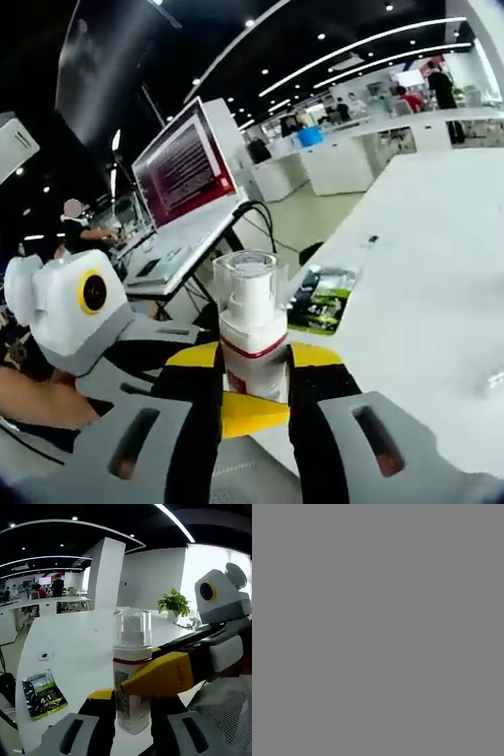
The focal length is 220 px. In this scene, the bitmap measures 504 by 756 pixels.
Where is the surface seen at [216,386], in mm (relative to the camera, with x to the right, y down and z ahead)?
(-14, 55, 77)

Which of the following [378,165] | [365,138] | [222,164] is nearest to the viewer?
[222,164]

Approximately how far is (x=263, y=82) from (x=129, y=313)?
566.0 centimetres

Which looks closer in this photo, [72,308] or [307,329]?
[72,308]

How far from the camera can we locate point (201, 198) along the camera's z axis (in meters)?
0.475

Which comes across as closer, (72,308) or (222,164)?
(72,308)

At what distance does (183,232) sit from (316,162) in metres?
2.735

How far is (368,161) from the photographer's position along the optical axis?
8.105ft

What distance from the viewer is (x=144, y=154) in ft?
1.722

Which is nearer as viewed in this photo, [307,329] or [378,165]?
[307,329]

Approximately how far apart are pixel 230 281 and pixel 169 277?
0.732 ft

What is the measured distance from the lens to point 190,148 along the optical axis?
43.1cm

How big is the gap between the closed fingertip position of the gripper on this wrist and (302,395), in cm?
6.1

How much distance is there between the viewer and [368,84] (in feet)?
11.912

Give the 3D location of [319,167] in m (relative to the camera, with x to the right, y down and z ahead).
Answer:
(0.903, -1.128, 2.722)

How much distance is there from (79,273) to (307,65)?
18.915 ft

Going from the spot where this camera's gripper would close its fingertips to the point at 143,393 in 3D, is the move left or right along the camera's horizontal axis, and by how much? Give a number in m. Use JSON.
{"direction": "left", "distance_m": 0.078}

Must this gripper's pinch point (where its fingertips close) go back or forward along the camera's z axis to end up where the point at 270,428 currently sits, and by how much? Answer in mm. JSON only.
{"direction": "forward", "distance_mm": 81}

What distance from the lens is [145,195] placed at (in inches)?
23.48

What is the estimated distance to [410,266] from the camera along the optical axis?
31.8 centimetres

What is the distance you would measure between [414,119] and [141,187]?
2.885 meters

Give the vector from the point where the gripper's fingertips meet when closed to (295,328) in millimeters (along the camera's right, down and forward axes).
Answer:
(58, 72, 216)

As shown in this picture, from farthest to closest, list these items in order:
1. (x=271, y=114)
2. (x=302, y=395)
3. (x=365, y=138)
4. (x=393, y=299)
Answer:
(x=271, y=114)
(x=365, y=138)
(x=393, y=299)
(x=302, y=395)

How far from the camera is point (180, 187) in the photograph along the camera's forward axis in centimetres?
49.6

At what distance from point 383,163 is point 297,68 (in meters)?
3.258

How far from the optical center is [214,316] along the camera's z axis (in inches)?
63.66

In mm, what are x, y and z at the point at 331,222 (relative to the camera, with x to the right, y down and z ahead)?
(838, -304, 2236)
